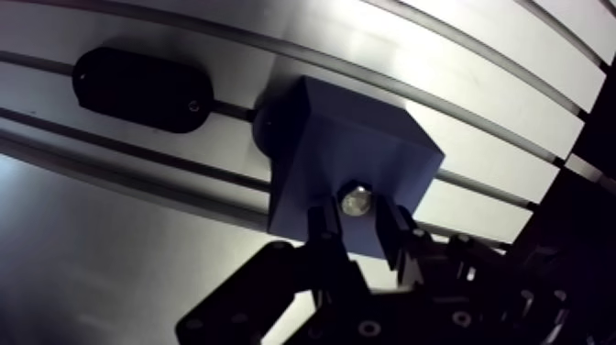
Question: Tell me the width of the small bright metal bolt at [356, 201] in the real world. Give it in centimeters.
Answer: 1.7 cm.

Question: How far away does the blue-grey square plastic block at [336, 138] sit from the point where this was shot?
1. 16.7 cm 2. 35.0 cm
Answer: 1

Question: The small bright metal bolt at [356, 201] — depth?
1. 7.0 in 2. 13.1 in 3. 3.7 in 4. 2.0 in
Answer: 1

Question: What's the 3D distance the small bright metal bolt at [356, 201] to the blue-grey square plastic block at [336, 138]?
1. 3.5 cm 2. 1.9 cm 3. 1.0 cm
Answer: 1

